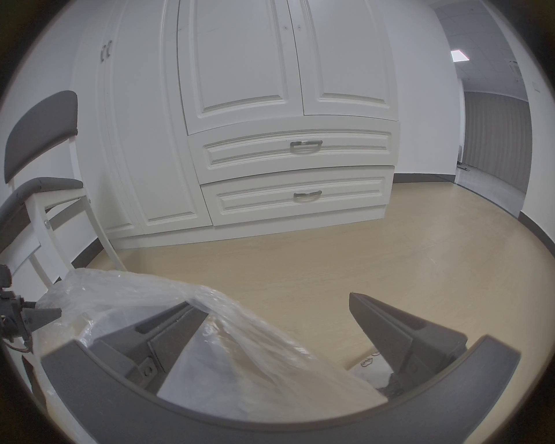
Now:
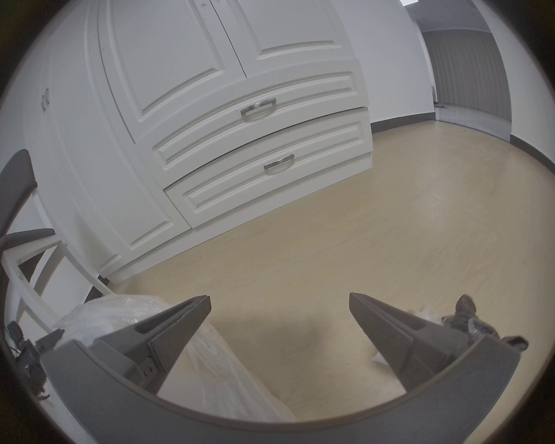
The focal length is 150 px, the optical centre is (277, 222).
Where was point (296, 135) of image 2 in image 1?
[328, 176]
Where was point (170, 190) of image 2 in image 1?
[206, 187]
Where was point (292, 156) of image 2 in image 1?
[320, 192]
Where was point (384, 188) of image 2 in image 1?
[388, 240]
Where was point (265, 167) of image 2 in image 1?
[295, 195]
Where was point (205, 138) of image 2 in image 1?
[253, 155]
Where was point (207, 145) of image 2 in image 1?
[253, 161]
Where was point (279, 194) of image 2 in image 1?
[298, 220]
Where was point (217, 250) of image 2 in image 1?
[231, 252]
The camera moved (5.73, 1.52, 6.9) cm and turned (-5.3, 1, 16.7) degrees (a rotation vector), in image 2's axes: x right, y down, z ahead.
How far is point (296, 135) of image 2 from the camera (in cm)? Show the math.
Same point in image 1: (328, 176)
Lens distortion: too large to triangulate
Depth by eye ≈ 44.2 cm
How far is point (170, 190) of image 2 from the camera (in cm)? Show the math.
Same point in image 1: (206, 187)
Lens distortion: too large to triangulate
Depth by eye ≈ 44.1 cm
